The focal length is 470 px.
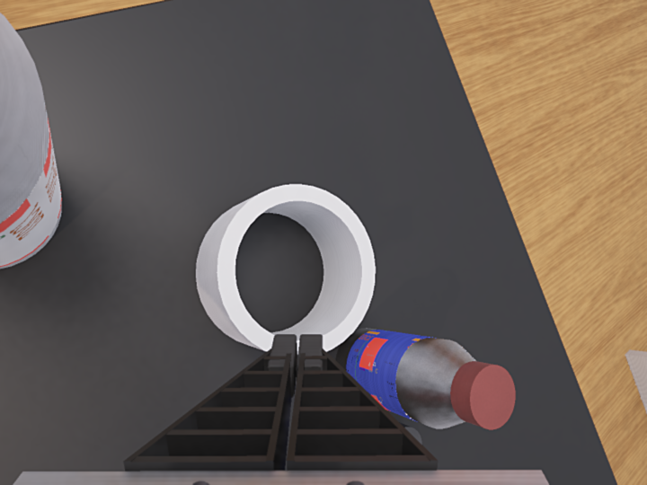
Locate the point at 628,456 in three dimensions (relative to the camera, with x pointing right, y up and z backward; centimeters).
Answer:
(120.8, -84.9, -186.1)

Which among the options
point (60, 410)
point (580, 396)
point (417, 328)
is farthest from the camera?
point (580, 396)

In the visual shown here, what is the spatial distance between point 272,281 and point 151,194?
0.293 ft

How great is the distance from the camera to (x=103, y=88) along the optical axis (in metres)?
0.261

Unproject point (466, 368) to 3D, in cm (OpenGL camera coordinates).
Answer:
(7.0, -6.2, -22.9)

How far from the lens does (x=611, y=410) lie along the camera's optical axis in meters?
1.835

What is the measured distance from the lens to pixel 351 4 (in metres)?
0.344

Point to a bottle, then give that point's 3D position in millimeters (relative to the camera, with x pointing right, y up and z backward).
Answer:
(428, 379), at (53, -70, -239)

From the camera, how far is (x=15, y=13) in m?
1.007

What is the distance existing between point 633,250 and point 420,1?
205.0cm

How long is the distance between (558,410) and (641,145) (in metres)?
2.139

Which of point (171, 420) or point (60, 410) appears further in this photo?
point (171, 420)

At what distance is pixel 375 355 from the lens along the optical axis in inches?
10.94

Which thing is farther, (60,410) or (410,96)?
(410,96)

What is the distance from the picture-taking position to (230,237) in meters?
0.238

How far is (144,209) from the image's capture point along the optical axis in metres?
0.266

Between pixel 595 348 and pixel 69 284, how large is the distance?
2.008 m

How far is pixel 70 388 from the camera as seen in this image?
242mm
